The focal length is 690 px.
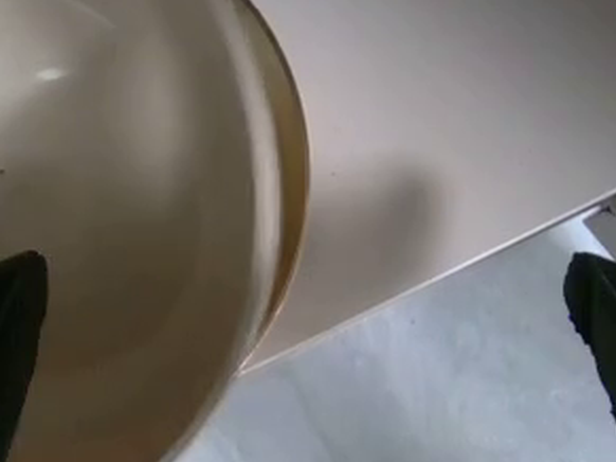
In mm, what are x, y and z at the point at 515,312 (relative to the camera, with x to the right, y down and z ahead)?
(175, 70, 601)

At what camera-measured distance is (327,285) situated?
0.722ft

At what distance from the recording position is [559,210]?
20.6cm

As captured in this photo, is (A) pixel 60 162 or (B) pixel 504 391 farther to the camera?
(B) pixel 504 391

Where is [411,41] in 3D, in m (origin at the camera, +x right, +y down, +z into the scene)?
(0.031, -0.057, 0.221)

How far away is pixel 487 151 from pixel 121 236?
110mm

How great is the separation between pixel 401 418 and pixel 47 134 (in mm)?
499

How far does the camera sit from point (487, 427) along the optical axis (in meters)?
0.60

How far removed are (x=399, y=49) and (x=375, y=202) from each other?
47 mm

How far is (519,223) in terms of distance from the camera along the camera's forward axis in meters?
0.21

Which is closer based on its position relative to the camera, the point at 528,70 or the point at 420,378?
the point at 528,70

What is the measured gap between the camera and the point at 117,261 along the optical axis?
0.17 meters

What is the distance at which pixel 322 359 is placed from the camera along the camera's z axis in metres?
0.63

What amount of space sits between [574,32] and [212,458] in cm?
54.2

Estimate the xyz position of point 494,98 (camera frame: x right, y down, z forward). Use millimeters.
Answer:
(55, -39, 215)

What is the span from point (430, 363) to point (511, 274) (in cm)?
10.2

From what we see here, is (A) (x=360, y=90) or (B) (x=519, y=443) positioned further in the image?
(B) (x=519, y=443)

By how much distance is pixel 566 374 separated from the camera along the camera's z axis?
588 millimetres

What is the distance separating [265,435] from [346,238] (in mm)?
461

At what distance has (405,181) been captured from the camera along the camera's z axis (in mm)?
218

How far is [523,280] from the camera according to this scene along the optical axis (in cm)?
60.0
